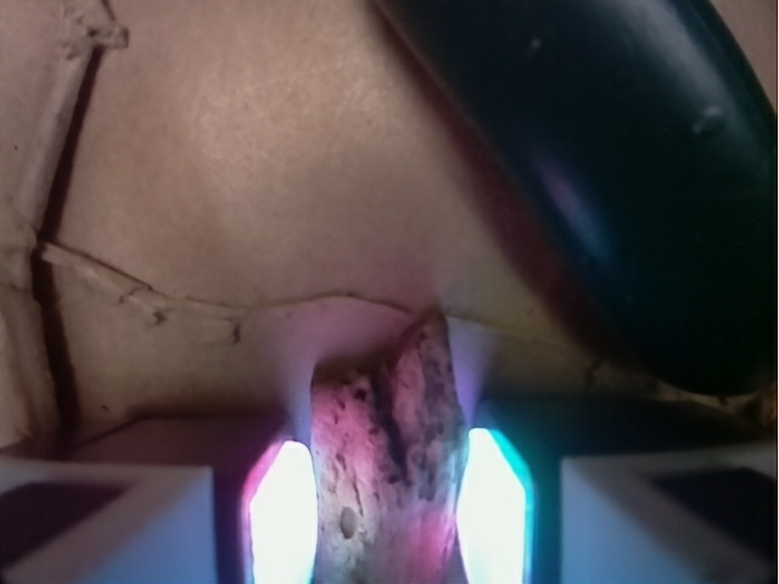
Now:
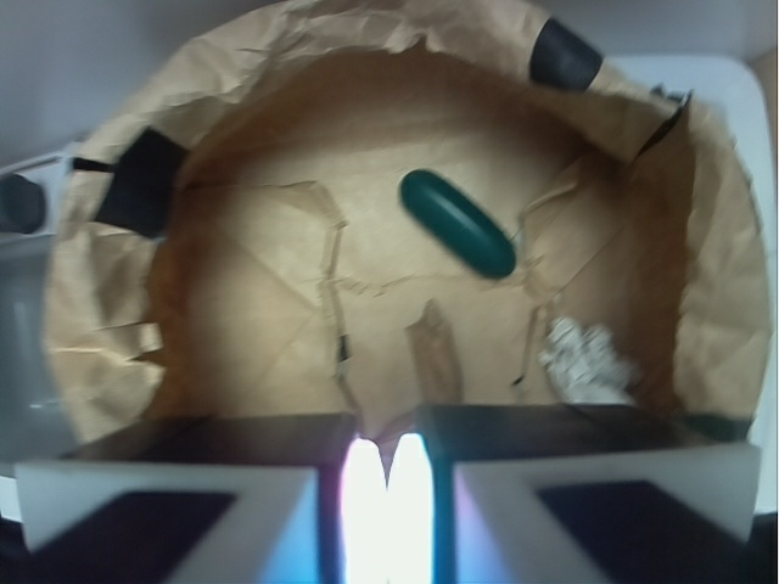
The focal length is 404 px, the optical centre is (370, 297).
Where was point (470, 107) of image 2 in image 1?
out of view
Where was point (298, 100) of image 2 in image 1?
out of view
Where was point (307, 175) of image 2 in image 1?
out of view
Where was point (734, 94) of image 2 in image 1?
out of view
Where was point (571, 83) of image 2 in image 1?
moved
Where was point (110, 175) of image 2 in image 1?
out of view
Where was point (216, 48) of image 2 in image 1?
out of view
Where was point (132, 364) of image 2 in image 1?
out of view
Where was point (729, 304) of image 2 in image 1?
out of view
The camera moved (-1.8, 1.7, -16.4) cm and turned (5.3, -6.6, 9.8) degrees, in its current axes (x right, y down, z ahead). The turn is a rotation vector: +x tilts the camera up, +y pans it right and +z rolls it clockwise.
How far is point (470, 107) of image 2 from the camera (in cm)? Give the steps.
Match in image 1: out of view, so can't triangulate
Estimated depth ~ 19.8 cm
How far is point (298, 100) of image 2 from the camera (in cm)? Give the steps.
Match in image 1: out of view, so can't triangulate
Estimated depth ~ 19.0 cm
